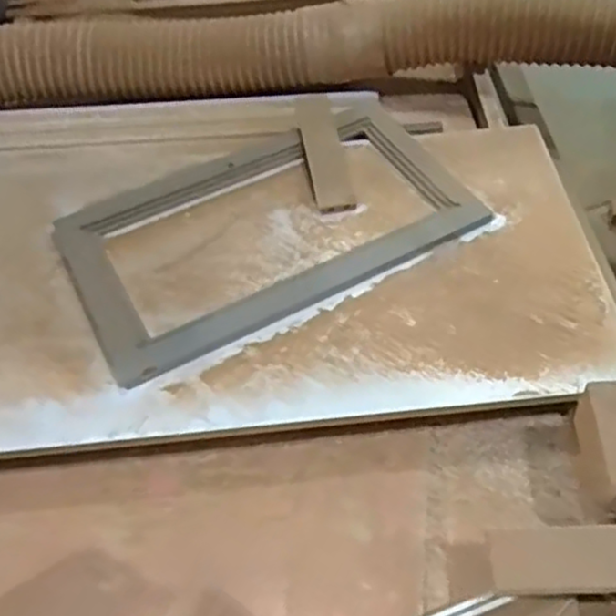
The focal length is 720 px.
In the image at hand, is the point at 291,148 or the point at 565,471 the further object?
the point at 291,148

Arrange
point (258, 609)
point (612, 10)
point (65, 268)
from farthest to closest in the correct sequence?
point (612, 10)
point (65, 268)
point (258, 609)

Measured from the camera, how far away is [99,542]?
0.663 m

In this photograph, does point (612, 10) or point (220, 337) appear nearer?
point (220, 337)

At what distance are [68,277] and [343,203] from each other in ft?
1.027

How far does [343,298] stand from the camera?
74.0cm

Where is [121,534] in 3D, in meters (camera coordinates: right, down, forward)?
(-0.167, 0.204, 0.667)

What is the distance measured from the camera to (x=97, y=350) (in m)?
0.722

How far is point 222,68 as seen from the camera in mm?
1062

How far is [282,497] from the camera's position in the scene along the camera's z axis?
2.215 feet

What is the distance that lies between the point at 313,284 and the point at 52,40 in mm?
597

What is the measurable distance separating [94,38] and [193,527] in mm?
738

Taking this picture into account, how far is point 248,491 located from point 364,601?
149 mm

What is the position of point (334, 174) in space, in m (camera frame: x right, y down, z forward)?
(0.033, -0.161, 0.864)

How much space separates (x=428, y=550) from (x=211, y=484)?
21.0 cm

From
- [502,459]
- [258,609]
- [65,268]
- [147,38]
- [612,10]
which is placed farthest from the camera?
[147,38]

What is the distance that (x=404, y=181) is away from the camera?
2.819 feet

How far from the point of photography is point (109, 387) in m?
0.693

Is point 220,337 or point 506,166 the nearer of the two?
point 220,337

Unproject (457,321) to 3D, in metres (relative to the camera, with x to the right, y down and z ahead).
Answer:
(0.148, 0.013, 0.707)

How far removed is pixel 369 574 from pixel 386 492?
7.8cm

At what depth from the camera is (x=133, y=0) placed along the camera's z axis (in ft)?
4.226

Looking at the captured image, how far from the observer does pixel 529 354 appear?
675 millimetres
